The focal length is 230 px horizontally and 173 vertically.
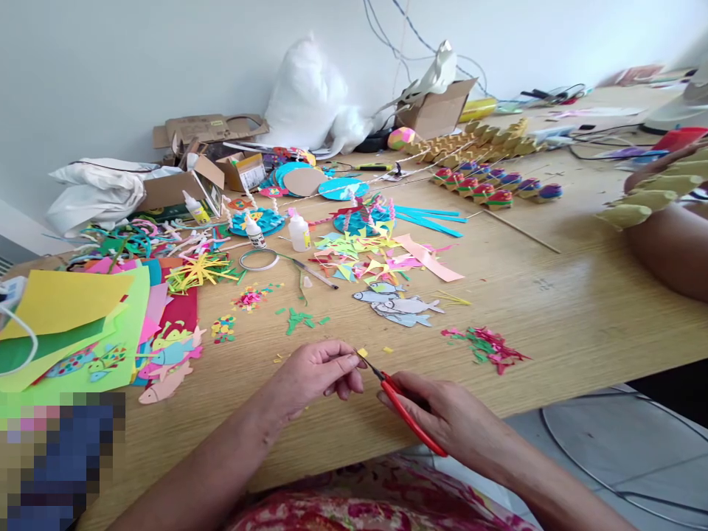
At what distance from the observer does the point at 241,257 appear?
474 millimetres

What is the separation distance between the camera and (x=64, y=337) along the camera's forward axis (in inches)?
11.03

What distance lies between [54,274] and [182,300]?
1.059 ft

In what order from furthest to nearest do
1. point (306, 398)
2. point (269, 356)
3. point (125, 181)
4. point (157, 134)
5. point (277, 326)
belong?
point (157, 134) > point (125, 181) > point (277, 326) > point (269, 356) > point (306, 398)

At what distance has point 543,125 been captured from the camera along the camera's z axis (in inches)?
42.45

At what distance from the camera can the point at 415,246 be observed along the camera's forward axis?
20.50 inches

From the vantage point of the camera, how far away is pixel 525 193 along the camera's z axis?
683 millimetres

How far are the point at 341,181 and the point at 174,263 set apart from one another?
23.26 inches

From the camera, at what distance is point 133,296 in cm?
36.3

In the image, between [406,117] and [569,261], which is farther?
[406,117]

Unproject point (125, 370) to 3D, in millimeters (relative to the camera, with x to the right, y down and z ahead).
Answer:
(-342, 215, 271)

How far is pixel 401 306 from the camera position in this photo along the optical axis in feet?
1.320

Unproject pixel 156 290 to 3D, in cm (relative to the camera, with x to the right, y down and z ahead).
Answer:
(-39.7, 6.9, 38.3)

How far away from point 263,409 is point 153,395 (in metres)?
0.217

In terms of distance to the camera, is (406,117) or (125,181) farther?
(406,117)

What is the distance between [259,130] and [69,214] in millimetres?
688

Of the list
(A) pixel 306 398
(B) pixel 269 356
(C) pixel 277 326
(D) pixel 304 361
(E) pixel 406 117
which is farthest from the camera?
(E) pixel 406 117

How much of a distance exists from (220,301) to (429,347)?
348 mm

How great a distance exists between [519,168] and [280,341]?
0.909 m

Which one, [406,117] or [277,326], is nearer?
[277,326]

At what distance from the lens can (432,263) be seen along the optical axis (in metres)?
0.489

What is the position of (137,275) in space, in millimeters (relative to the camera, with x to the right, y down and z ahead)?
(-464, 29, 395)

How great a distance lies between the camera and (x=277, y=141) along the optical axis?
0.824 meters
